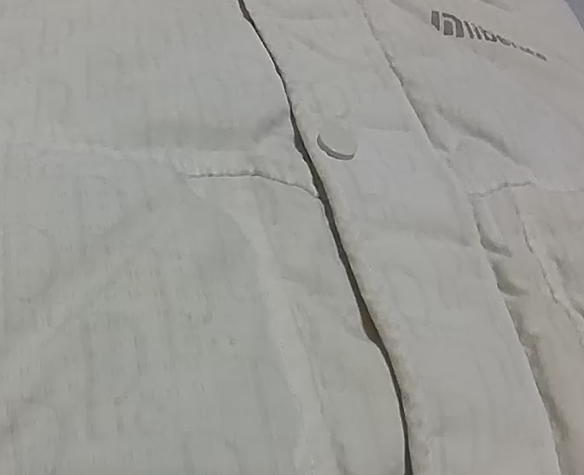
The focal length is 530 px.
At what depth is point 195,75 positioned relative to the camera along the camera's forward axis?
18.6 centimetres

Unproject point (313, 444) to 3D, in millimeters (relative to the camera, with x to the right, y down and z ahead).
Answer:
(6, 44, 108)

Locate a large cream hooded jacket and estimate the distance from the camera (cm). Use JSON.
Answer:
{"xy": [69, 209], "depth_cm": 12.8}

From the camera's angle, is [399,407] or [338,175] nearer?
[399,407]

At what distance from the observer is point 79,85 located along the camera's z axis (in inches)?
6.47

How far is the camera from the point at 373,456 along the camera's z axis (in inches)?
4.41

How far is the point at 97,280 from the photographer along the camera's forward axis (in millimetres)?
115

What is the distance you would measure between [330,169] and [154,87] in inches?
2.56

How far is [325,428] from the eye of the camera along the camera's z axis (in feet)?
0.367

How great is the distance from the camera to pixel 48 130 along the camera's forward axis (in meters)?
0.148

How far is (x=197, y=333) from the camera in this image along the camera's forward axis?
0.116m

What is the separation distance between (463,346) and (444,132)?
0.329 ft

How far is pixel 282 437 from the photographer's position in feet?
0.350

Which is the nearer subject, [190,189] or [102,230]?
[102,230]

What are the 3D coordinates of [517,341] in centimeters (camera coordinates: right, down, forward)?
(7.1, 2.8, 15.3)

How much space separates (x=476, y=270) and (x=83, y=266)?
4.75 inches

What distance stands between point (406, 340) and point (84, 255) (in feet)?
0.279

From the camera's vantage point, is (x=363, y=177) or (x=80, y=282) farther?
(x=363, y=177)
